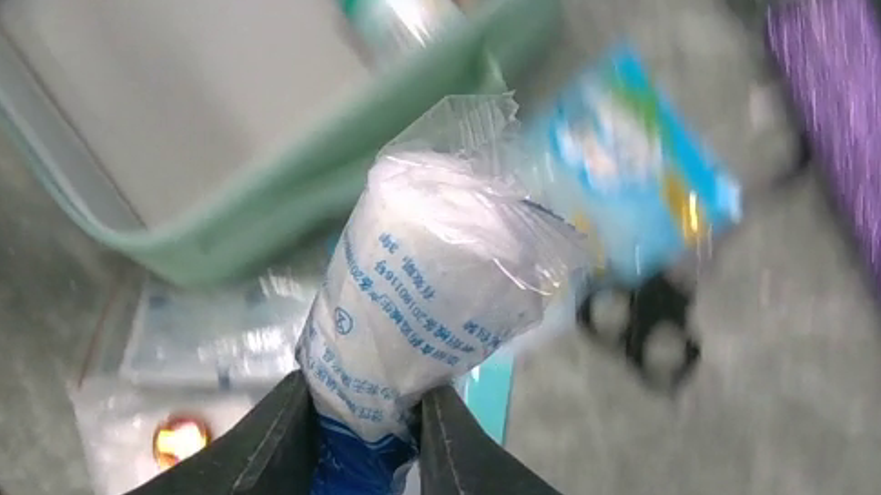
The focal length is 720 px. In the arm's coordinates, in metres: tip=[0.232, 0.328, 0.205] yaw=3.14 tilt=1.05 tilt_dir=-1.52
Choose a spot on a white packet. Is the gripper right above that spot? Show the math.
White packet: pixel (426, 277)
Going straight down, the gripper lands at: (366, 391)
Gap right in the image ≈ 0.015 m
Gap up in the image ≈ 0.017 m
Image right, in the arm's axes = (cos(yaw), sin(yaw)) = (cos(3.14), sin(3.14)) = (-1.000, 0.002)
Image up, in the arm's axes = (-sin(yaw), cos(yaw)) = (-0.002, -1.000)
Move = gap right × image right + gap up × image up = 0.015 × (-1.000, 0.002) + 0.017 × (-0.002, -1.000) = (-0.015, -0.017) m
New position = tip + move = (0.232, 0.328) + (-0.015, -0.017) = (0.217, 0.311) m
Distance to move = √((-0.015)² + (-0.017)²) = 0.023 m
Lined up (within 0.02 m)? 0.023 ≥ 0.02, so no
